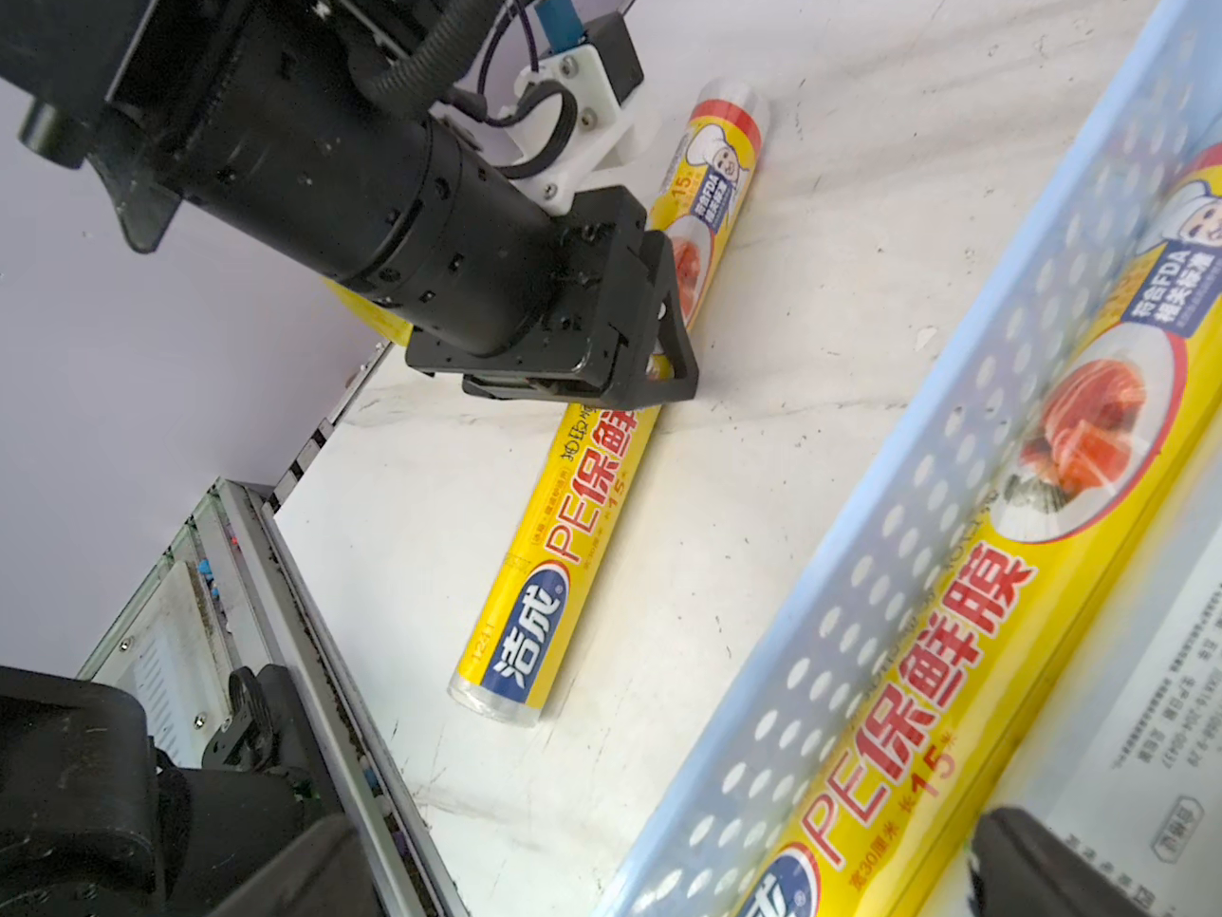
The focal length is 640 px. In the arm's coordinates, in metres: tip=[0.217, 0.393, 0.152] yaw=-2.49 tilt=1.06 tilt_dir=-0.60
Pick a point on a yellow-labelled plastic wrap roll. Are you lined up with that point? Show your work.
Yellow-labelled plastic wrap roll: at (894, 802)
Spot straight below the gripper: (844, 861)
Gap right in the image ≈ 0.014 m
Gap up in the image ≈ 0.012 m
Image right, in the arm's axes = (cos(yaw), sin(yaw)) = (cos(-2.49), sin(-2.49)) = (-0.795, -0.606)
Image up, in the arm's axes = (-sin(yaw), cos(yaw)) = (0.606, -0.795)
Move = gap right · image right + gap up · image up = 0.014 · (-0.795, -0.606) + 0.012 · (0.606, -0.795) = (-0.004, -0.018) m
Goal = tip + move = (0.217, 0.393) + (-0.004, -0.018) = (0.213, 0.375) m
Length of the move = √((-0.004)² + (-0.018)²) = 0.018 m
Lined up (within 0.02 m)? 0.018 < 0.02, so yes
